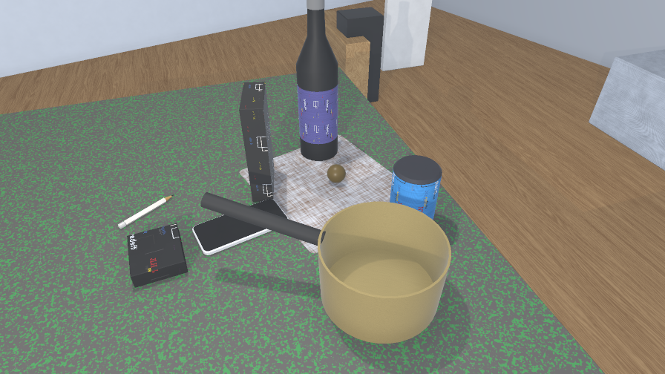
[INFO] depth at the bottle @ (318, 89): 30.7 inches
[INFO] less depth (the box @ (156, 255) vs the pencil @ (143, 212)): the box
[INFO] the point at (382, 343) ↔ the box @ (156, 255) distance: 13.7 inches
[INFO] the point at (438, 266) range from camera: 23.8 inches
